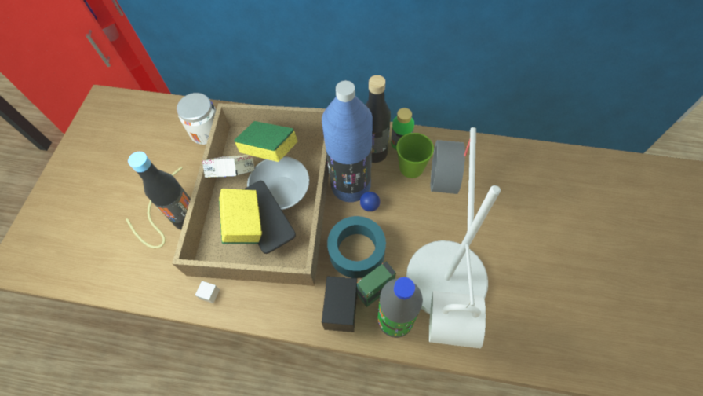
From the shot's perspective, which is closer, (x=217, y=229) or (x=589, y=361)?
(x=589, y=361)

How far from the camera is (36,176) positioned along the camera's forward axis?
1.846 m

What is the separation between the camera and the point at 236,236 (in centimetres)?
80.1

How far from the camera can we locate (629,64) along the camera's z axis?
3.511ft

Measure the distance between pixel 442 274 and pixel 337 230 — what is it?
221 millimetres

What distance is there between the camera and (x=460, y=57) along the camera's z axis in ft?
3.760

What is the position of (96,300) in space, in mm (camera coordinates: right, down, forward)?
(-503, 202, 861)

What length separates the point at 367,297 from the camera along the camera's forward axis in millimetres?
778

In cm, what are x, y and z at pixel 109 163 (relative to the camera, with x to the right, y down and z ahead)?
(-56.0, -8.1, 101.1)

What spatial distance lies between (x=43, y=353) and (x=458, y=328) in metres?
1.523

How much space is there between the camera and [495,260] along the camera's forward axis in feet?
2.876

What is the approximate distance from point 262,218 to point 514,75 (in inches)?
30.37

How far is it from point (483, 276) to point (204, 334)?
1074 mm

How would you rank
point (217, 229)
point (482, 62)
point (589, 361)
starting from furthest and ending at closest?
point (482, 62), point (217, 229), point (589, 361)

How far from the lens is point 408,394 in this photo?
55.83 inches

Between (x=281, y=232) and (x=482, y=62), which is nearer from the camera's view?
(x=281, y=232)

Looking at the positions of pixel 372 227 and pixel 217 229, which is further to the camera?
pixel 217 229

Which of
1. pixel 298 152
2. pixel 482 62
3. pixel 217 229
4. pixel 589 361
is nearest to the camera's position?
pixel 589 361

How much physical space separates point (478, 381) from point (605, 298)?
2.375 feet

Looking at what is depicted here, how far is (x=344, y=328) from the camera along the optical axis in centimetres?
79.6

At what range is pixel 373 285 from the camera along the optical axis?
30.29 inches

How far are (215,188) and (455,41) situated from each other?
690 mm

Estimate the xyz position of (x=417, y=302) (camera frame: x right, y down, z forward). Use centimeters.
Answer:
(10.1, 16.0, 67.3)
